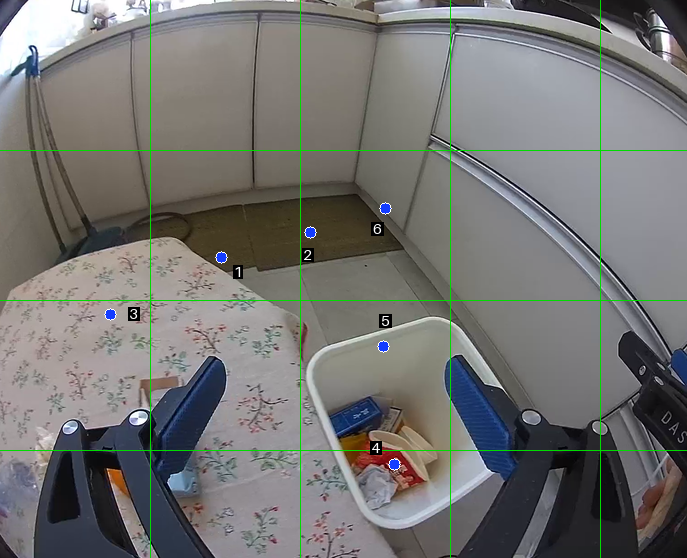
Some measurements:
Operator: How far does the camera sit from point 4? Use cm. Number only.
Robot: 38.2
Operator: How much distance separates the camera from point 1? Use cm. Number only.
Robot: 79.7
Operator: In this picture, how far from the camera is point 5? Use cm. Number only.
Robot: 35.7
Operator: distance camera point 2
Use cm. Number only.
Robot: 94.2
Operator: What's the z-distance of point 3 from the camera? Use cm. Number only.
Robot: 29.1
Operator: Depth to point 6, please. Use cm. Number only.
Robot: 92.4
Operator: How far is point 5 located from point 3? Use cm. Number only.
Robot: 38.7
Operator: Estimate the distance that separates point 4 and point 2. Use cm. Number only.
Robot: 75.2
